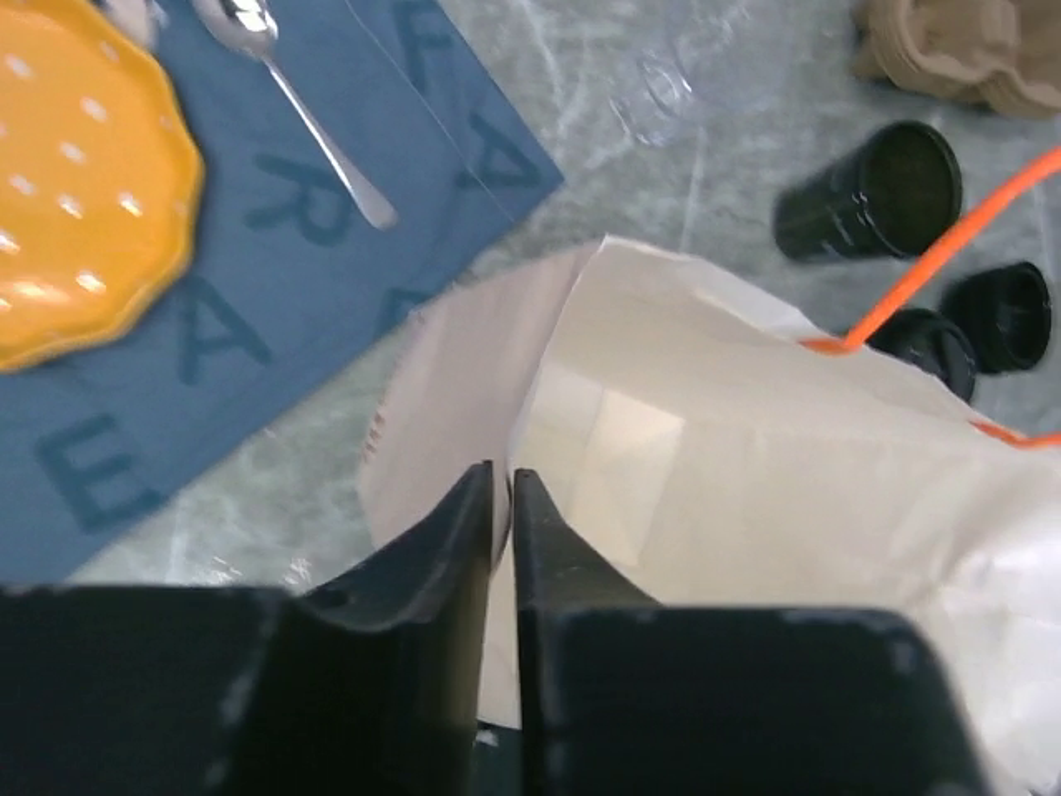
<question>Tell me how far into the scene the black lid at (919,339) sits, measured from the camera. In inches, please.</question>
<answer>15.8 in</answer>
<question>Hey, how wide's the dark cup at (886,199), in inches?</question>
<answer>2.8 in</answer>
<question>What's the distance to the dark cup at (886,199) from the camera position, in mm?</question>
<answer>432 mm</answer>
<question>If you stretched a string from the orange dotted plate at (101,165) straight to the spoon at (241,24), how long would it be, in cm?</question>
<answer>10.7 cm</answer>
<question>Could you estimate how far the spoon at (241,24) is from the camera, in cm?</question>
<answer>35.1 cm</answer>
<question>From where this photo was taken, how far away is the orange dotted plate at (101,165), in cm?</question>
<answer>33.4 cm</answer>
